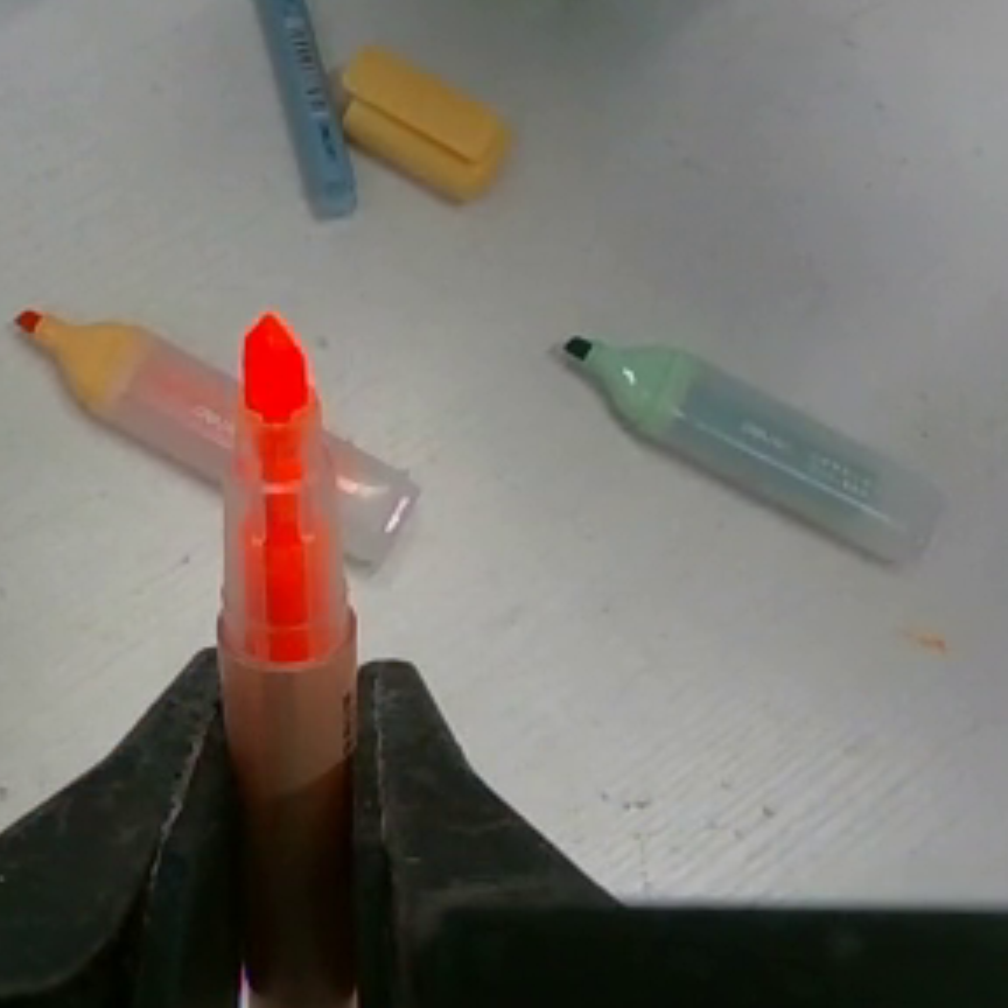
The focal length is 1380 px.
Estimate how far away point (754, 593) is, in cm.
34.7
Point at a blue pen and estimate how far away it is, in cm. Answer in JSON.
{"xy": [288, 29], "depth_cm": 35.3}
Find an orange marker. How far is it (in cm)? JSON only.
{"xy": [274, 603], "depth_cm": 10.6}
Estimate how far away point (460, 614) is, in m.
0.334
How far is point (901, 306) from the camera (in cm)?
37.2
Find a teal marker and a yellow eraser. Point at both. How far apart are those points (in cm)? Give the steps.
Teal marker: at (754, 446), depth ~ 34.3 cm
Yellow eraser: at (428, 124), depth ~ 34.4 cm
Gap in the image plane ~ 11.5 cm
Depth gap = 34.4 - 34.3 = 0.1 cm
Total distance = sqrt(gap in the image plane**2 + depth gap**2) = sqrt(11.5**2 + 0.1**2) = 11.5 cm
